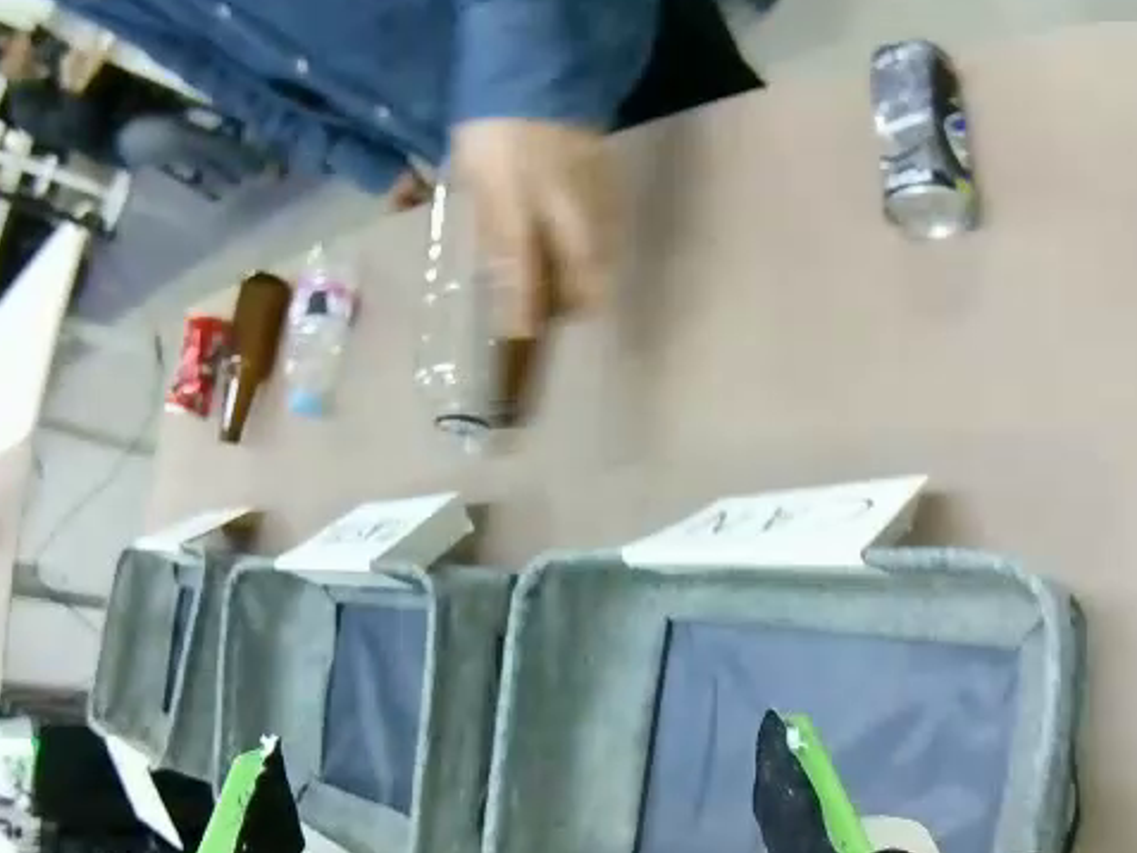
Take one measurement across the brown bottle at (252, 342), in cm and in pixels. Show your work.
Physical span ~ 19.3 cm
Edge pixels: (231, 440), (268, 275)
Span in pixels = sqrt((268 - 231)**2 + (440 - 275)**2) = 169 px
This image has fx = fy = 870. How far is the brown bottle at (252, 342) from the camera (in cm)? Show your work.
Depth = focal length * physical span / span in pixels = 870 * 19.3 / 169 = 99.4 cm
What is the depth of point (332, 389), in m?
0.841
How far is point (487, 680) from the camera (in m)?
0.551
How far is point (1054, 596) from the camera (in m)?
0.275
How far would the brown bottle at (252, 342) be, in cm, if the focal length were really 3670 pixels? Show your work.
Depth = focal length * physical span / span in pixels = 3670 * 19.3 / 169 = 419.1 cm
